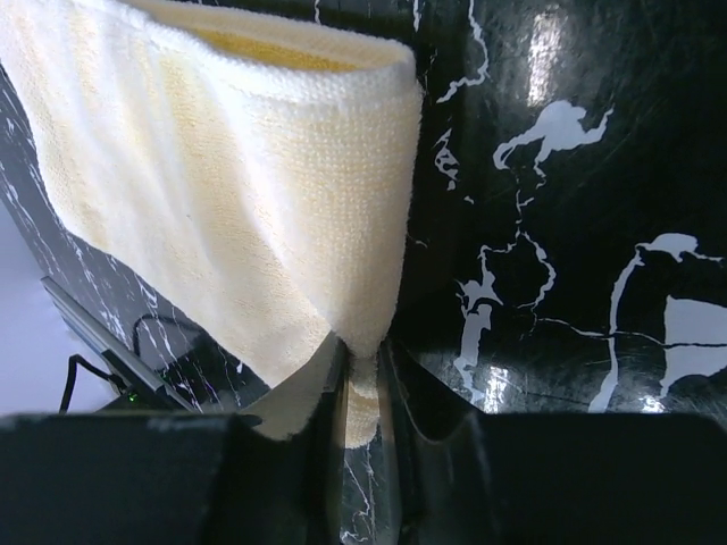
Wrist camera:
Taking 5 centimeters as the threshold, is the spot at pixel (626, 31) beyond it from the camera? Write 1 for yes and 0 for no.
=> 1
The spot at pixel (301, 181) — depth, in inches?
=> That's 4.0 inches.
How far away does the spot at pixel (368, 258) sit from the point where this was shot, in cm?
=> The camera is 10.9 centimeters from the spot at pixel (368, 258).
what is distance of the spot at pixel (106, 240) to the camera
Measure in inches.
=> I'd say 9.6 inches.
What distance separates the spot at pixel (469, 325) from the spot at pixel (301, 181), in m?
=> ~0.060 meters
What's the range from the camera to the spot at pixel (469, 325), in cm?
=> Looks like 12.3 centimeters.
